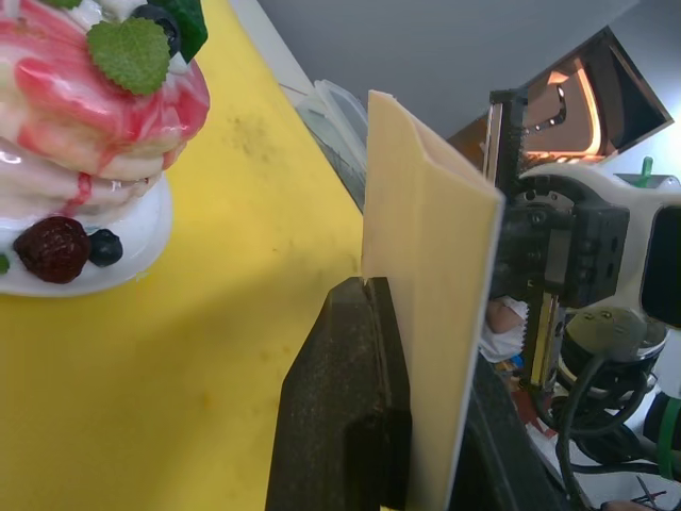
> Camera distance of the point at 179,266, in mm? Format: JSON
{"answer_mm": 190}
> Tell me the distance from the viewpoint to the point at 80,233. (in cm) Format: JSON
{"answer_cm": 13.4}
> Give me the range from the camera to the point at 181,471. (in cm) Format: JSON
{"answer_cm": 13.9}
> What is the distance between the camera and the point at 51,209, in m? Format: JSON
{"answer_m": 0.127}
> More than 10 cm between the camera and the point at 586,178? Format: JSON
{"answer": true}
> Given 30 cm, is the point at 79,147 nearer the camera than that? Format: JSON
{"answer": true}
